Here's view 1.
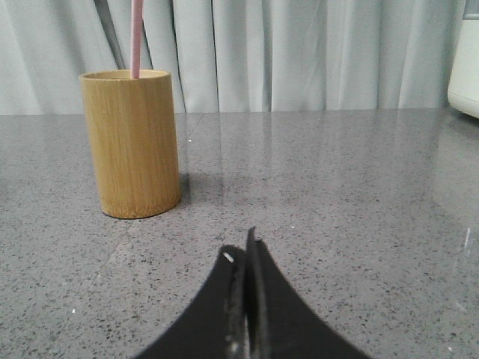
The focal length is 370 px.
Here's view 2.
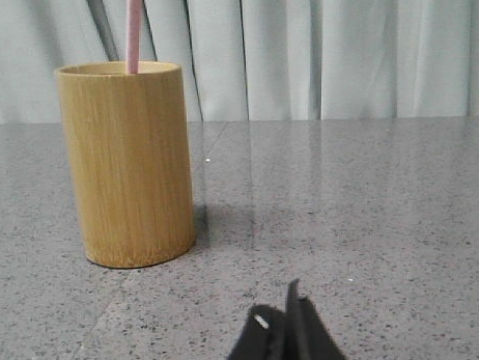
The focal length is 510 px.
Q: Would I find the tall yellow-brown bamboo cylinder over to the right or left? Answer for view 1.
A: Left.
